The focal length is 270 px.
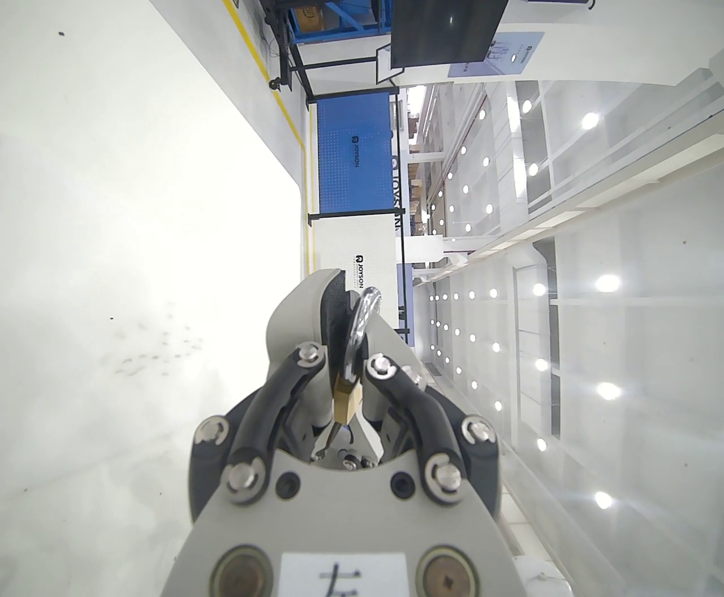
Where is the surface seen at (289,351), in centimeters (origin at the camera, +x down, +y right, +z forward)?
(2.0, -2.4, 10.4)

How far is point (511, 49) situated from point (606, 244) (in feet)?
8.825

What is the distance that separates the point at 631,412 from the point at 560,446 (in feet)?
4.454

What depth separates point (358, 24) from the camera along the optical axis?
219.1 cm

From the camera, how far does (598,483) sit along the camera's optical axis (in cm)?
338.2

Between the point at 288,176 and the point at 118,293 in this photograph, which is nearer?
the point at 118,293

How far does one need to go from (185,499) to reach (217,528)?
339 mm

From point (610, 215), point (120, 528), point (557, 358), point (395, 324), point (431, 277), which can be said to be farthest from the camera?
point (431, 277)

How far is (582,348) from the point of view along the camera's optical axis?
3.777 m

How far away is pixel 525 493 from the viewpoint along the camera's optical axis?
4531mm

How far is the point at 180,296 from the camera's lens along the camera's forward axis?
0.279m

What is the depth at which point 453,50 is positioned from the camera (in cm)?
221.2

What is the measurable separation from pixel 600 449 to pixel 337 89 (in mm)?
5704

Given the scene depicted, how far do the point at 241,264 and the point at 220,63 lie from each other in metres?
1.710

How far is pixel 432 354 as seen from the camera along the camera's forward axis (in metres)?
7.115

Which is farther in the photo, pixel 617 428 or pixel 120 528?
pixel 617 428

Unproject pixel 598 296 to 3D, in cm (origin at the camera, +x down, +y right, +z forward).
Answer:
(-2.9, 338.5, 355.2)

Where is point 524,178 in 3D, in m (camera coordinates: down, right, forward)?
(-2.004, 2.886, 4.405)

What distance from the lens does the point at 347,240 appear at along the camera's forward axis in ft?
10.129

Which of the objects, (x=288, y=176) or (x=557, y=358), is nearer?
(x=288, y=176)

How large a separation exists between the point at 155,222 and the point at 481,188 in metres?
6.463

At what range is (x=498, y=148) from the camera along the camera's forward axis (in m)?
4.706

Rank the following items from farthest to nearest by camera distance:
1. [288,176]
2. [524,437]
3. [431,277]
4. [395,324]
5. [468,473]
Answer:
[431,277], [524,437], [395,324], [288,176], [468,473]
